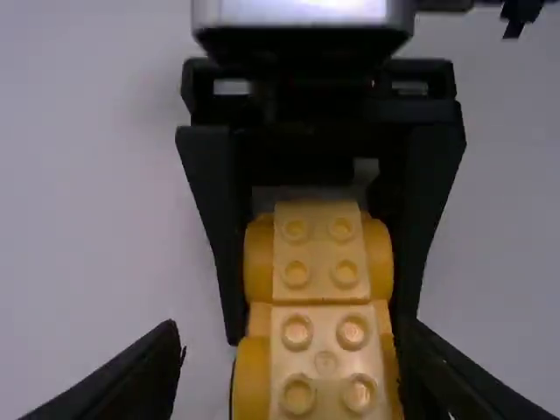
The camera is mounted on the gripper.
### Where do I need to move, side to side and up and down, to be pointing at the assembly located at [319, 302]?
0.9 cm to the right, 0.2 cm up

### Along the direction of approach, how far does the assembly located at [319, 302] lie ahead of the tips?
Around 1.3 cm

